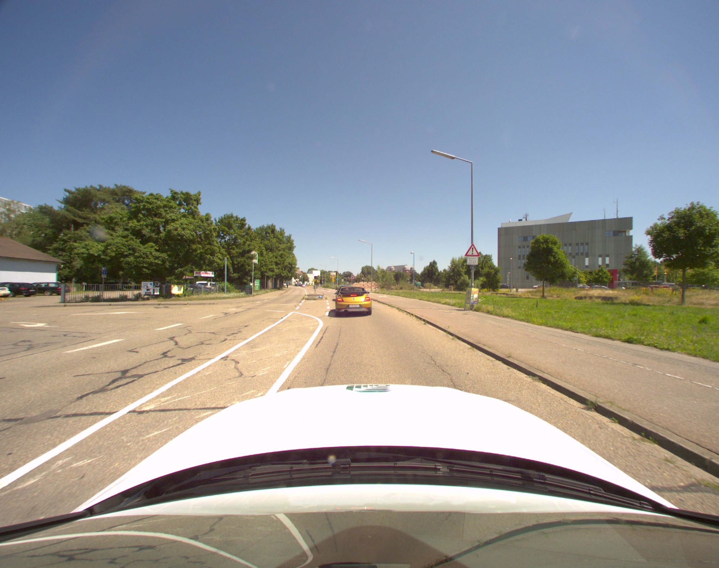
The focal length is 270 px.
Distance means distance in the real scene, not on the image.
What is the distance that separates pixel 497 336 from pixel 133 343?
1005cm

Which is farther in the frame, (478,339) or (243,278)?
(243,278)

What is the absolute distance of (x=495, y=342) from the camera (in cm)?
658

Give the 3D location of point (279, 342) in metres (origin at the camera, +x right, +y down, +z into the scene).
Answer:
(-2.30, 1.60, 7.27)

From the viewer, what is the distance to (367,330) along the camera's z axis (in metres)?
8.95

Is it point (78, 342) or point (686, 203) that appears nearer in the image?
point (78, 342)

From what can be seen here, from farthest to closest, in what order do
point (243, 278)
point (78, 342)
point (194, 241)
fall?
point (243, 278) → point (194, 241) → point (78, 342)

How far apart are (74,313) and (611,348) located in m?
23.1

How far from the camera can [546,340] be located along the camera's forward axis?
6782 millimetres

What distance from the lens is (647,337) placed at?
21.5 feet

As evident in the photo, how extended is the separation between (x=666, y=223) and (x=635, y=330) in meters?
17.8

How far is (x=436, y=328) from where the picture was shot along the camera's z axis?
9332 millimetres

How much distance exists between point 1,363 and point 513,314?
15186 millimetres

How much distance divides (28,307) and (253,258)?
17.6 m

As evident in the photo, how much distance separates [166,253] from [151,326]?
14280 mm

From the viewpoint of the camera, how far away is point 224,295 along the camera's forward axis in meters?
26.4

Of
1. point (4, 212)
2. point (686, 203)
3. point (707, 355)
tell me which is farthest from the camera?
point (4, 212)

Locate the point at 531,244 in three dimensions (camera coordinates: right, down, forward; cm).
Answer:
(1873, -420, 3009)

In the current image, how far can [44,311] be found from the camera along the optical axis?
620 inches

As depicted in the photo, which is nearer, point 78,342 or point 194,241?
point 78,342

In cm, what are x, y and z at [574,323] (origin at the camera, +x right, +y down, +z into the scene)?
(676, 131, 868)

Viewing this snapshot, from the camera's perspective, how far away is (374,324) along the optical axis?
10.4 m

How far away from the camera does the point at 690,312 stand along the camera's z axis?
1332cm
